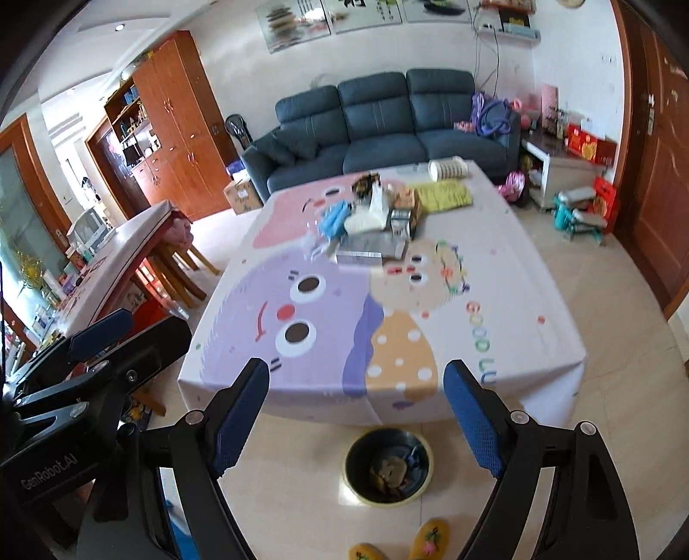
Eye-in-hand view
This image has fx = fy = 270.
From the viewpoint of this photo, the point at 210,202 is 2.88 m away.
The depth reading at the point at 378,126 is 2.04 m.
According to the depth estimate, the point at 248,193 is 2.48 m from the camera.
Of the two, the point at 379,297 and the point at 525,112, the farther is the point at 525,112.
